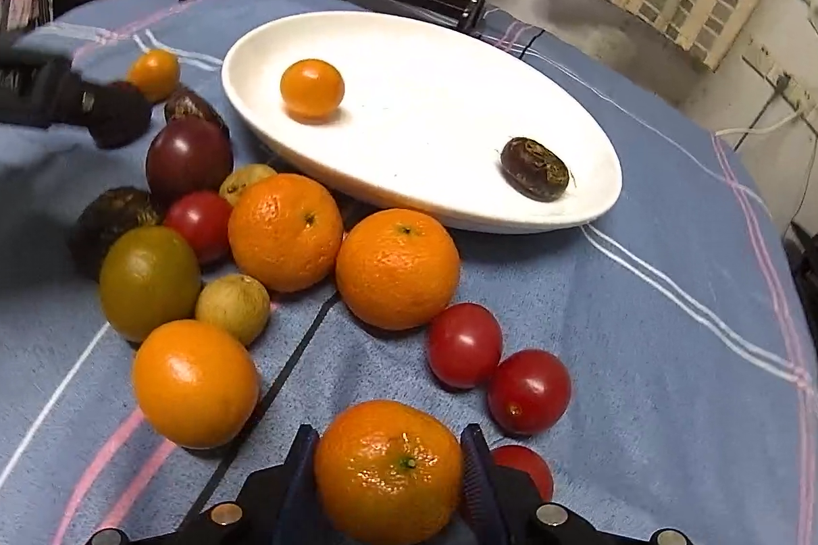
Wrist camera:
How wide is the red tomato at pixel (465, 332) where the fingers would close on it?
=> 2.6 cm.
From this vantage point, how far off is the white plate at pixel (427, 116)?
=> 24.5 cm.
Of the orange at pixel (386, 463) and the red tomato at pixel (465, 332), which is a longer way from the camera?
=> The red tomato.
